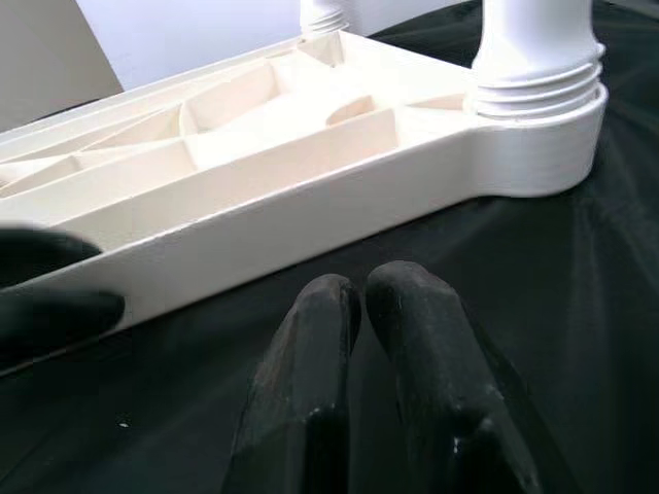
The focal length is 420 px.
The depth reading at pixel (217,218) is 150 mm.
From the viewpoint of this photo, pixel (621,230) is 149 mm away.
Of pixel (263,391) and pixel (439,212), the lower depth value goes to pixel (263,391).
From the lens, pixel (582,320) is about 124 mm away.
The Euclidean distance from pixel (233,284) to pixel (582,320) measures 124 mm.
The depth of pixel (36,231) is 159 mm.
